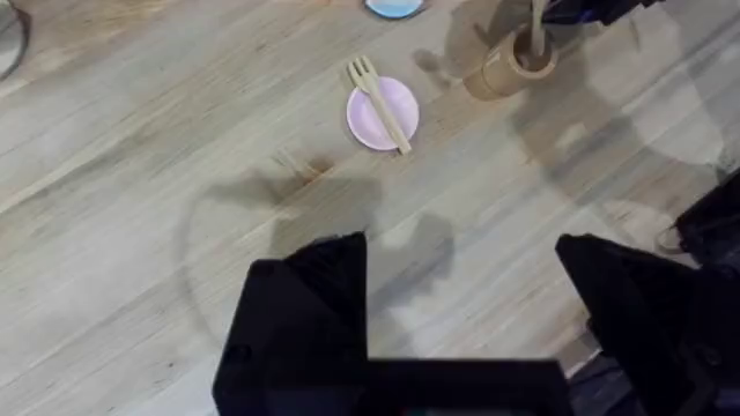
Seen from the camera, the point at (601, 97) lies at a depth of 51.0 cm.
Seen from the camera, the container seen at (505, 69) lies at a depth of 44.1 cm.
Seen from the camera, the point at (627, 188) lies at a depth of 51.4 cm.
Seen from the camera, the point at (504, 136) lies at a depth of 48.8 cm.
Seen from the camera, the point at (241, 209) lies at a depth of 43.7 cm.
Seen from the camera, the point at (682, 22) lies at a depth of 53.1 cm.
